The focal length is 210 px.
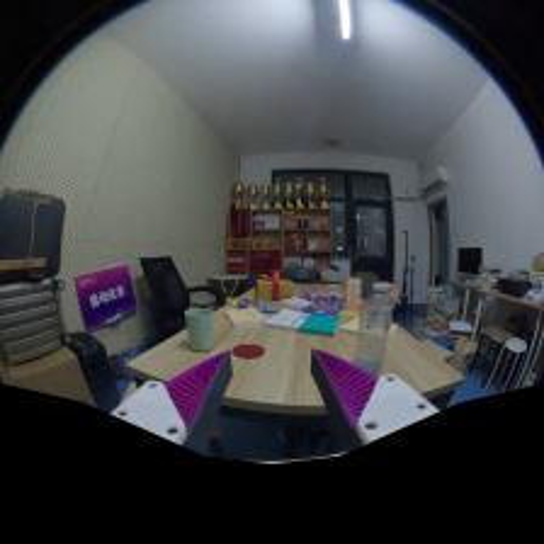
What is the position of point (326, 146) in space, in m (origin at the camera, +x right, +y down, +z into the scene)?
(0.987, -2.295, 3.360)

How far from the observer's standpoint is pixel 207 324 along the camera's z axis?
0.543 metres

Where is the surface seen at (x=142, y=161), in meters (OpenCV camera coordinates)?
(-1.254, -1.044, 1.528)

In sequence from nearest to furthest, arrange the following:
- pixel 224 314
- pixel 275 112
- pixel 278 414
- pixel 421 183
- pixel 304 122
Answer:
pixel 278 414 → pixel 224 314 → pixel 275 112 → pixel 304 122 → pixel 421 183

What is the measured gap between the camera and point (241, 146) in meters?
3.418

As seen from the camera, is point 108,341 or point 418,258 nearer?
point 108,341

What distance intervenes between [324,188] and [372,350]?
358.1 centimetres

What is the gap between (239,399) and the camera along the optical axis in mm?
356

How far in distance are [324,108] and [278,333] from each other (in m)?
2.906

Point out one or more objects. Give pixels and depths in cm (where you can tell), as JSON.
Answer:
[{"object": "green cup", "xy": [200, 326], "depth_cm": 52.9}, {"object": "tabletop", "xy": [268, 370], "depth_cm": 47.5}, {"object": "clear tall container", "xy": [375, 319]}]

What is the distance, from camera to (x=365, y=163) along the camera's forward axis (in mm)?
3521

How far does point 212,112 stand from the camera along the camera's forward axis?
224.3 centimetres

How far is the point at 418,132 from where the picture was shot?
7.091 feet

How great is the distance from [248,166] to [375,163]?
2.551 meters

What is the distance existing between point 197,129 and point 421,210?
430.9 cm

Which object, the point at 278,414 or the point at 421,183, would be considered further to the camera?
the point at 421,183

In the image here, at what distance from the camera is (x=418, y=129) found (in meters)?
2.095

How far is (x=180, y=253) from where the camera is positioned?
2.424 meters
